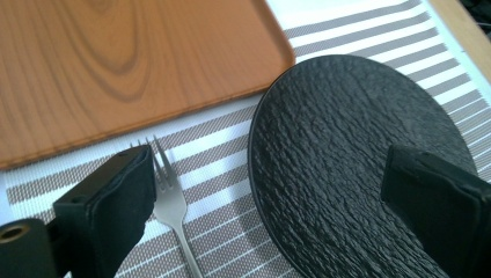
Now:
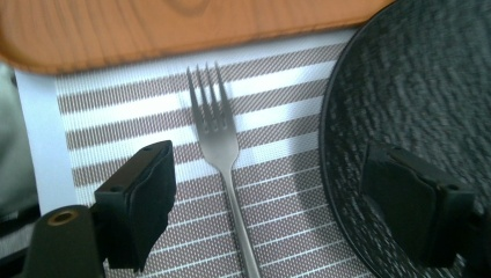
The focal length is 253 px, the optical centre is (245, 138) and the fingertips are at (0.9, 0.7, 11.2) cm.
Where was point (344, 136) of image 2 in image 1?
[271, 175]
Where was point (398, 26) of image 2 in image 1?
[294, 86]
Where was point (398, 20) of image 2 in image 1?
[293, 82]
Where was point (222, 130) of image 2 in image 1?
[169, 190]
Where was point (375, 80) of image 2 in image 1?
[287, 128]
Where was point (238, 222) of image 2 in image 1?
[195, 273]
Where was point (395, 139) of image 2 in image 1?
[314, 170]
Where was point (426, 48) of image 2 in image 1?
[320, 98]
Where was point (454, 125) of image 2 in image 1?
[356, 152]
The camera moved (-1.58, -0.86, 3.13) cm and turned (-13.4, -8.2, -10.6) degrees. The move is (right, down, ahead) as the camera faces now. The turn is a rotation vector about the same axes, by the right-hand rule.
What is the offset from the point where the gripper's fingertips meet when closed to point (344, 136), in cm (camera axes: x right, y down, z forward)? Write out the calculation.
In image 1: (271, 175)
Lens distortion: small
Without the rotation = (271, 175) rotated by (13.4, 8.2, 10.6) degrees = (306, 124)
Parallax in x = 306 - 344 = -38 px
Pixels from centre = 306 - 245 = 61 px
Depth = (focal length * move right - pixels from centre * move ahead) / parallax = (253 * (-1.58) - 61 * 3.13) / (-38) = (-399.74 - 190.93) / (-38) = -590.67 / (-38) = 15.5 cm
Right of the camera = (x - centre x) * depth / focal length = (344 - 245) * 15.5 / 253 = 6.1 cm
Down from the camera = (y - centre y) * depth / focal length = (136 - 138) * 15.5 / 253 = -0.1 cm
From the fingertips = (right, down, depth) - fingertips = (6.1, -0.1, 15.5) - (0.9, 0.7, 11.2) = (5.2, -0.8, 4.3) cm
Would the fingertips close on that exact spot? no
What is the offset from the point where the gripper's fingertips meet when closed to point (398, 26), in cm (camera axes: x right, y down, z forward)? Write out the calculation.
In image 1: (294, 86)
Lens distortion: small
Without the rotation = (294, 86) rotated by (13.4, 8.2, 10.6) degrees = (354, 31)
Parallax in x = 354 - 398 = -44 px
Pixels from centre = 354 - 245 = 109 px
Depth = (focal length * move right - pixels from centre * move ahead) / parallax = (253 * (-1.58) - 109 * 3.13) / (-44) = (-399.74 - 341.17) / (-44) = -740.91 / (-44) = 16.8 cm
Right of the camera ≈ 10.4 cm
Down from the camera ≈ -7.6 cm
From the fingertips = (right, down, depth) - fingertips = (10.4, -7.6, 16.8) - (0.9, 0.7, 11.2) = (9.5, -8.3, 5.6) cm
Would the fingertips close on that exact spot? no
